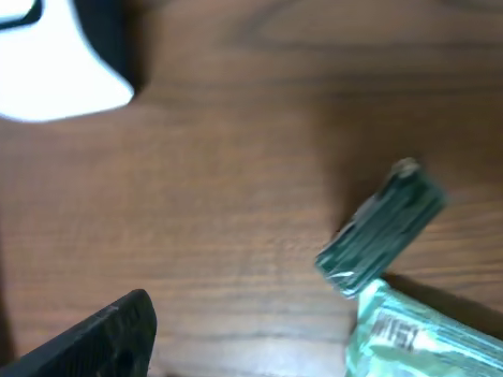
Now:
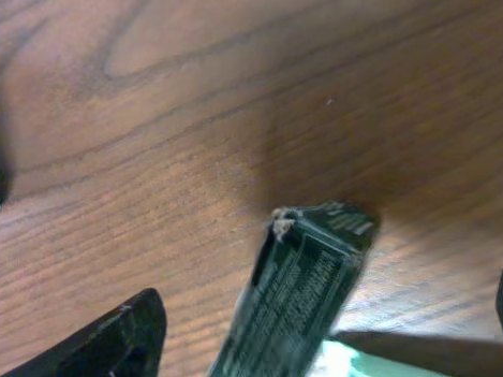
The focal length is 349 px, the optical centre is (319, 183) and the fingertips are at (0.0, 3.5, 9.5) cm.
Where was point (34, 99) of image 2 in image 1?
[184, 36]
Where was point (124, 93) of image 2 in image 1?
[261, 56]
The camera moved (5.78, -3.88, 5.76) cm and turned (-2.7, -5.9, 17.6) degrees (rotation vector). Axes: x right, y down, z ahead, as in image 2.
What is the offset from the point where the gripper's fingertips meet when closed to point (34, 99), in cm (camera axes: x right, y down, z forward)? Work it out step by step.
Same point in image 1: (184, 36)
Lens distortion: small
Without the rotation = (184, 36) rotated by (2.7, 5.9, -17.6) degrees = (182, 65)
Shift in x = 182 - 34 = 148 px
Pixels from centre = 182 - 319 = -137 px
Depth = (focal length * move right - pixels from centre * move ahead) / shift = (349 * 5.78 - (-137) * 5.76) / 148 = (2017.22 - (-789.12)) / 148 = 2806.34 / 148 = 19.0 cm
Right of the camera ~ -15.7 cm
Down from the camera ~ -4.6 cm
From the fingertips = (right, down, depth) - fingertips = (-15.7, -4.6, 19.0) - (0.0, 3.5, 9.5) = (-15.7, -8.1, 9.5) cm
Would closing now pinch that exact spot? no
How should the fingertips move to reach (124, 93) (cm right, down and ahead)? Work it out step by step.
Same point in image 1: (261, 56)
Lens distortion: small
Without the rotation = (261, 56) rotated by (2.7, 5.9, -17.6) degrees = (258, 58)
Shift in x = 258 - 124 = 134 px
Pixels from centre = 258 - 319 = -61 px
Depth = (focal length * move right - pixels from centre * move ahead) / shift = (349 * 5.78 - (-61) * 5.76) / 134 = (2017.22 - (-351.36)) / 134 = 2368.58 / 134 = 17.7 cm
Right of the camera = (x - centre x) * depth / focal length = (124 - 319) * 17.7 / 349 = -9.9 cm
Down from the camera = (y - centre y) * depth / focal length = (93 - 183) * 17.7 / 349 = -4.6 cm
From the fingertips = (right, down, depth) - fingertips = (-9.9, -4.6, 17.7) - (0.0, 3.5, 9.5) = (-9.9, -8.1, 8.2) cm
Would closing now pinch that exact spot? no
